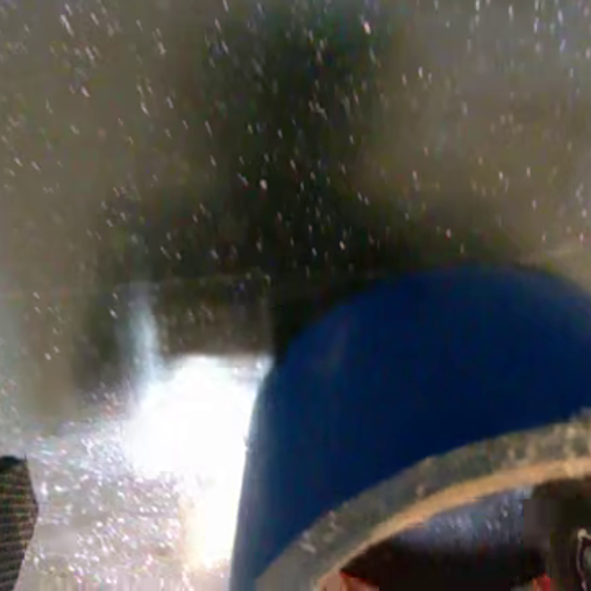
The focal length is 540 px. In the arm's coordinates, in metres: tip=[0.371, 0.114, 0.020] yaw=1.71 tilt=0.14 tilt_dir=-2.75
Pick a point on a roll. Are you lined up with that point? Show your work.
Roll: at (450, 380)
Going straight down, the gripper lands at: (289, 416)
Gap right in the image ≈ 0.020 m
Gap up in the image ≈ 0.030 m
Image right, in the arm's axes = (cos(yaw), sin(yaw)) = (cos(1.71), sin(1.71)) = (-0.139, 0.990)
Image up, in the arm's axes = (-sin(yaw), cos(yaw)) = (-0.990, -0.139)
Move = gap right × image right + gap up × image up = 0.020 × (-0.139, 0.990) + 0.030 × (-0.990, -0.139) = (-0.032, 0.016) m
New position = tip + move = (0.371, 0.114) + (-0.032, 0.016) = (0.339, 0.130) m
Distance to move = √((-0.032)² + 0.016²) = 0.036 m
Lined up (within 0.02 m)? 0.036 ≥ 0.02, so no
